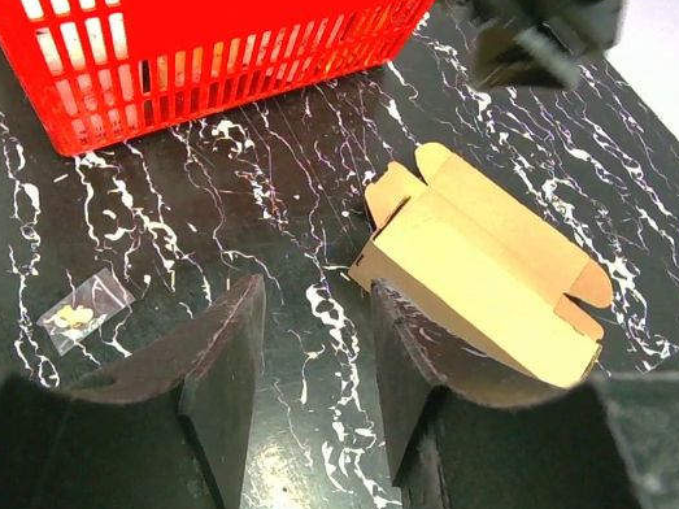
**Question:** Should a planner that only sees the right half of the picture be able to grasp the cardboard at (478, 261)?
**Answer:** Yes

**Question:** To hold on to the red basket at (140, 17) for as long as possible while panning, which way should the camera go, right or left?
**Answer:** Left

